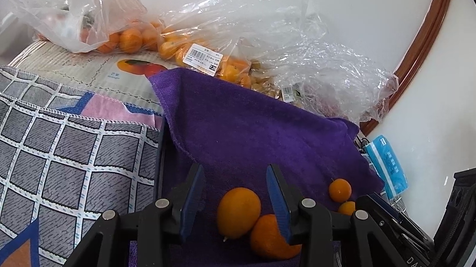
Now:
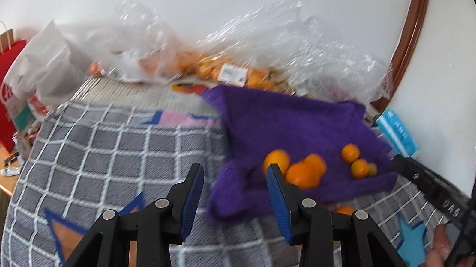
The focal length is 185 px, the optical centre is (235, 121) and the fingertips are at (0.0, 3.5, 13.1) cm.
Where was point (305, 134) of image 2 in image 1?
[287, 156]
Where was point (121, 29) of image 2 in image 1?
out of view
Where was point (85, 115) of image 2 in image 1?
[9, 88]
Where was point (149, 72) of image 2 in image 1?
[92, 38]
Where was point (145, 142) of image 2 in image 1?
[55, 139]
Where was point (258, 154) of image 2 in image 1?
[219, 181]
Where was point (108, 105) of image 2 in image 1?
[35, 76]
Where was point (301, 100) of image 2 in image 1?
[286, 107]
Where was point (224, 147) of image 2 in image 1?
[159, 167]
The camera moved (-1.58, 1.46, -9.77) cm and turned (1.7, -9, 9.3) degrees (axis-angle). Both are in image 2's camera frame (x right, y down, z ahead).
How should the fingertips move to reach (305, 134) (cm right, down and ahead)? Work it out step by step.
Same point in image 1: (287, 156)
Lens distortion: too large to triangulate
Estimated depth ≈ 31.2 cm
Right of the camera ≈ 12.5 cm
Down from the camera ≈ 2.5 cm
Offset = (right, down, depth) - fingertips = (12.5, 2.5, 31.2) - (0.0, 3.5, 13.1) = (12.5, -1.0, 18.1) cm
Between the fingers? no
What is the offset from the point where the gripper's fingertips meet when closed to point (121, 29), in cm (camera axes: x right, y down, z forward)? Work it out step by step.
Same point in image 1: out of view, so can't triangulate
Estimated depth ≈ 20.8 cm
Right of the camera ≈ -16.6 cm
Down from the camera ≈ -13.4 cm
Offset = (right, down, depth) - fingertips = (-16.6, -13.4, 20.8) - (0.0, 3.5, 13.1) = (-16.6, -16.9, 7.7) cm
Between the fingers? no
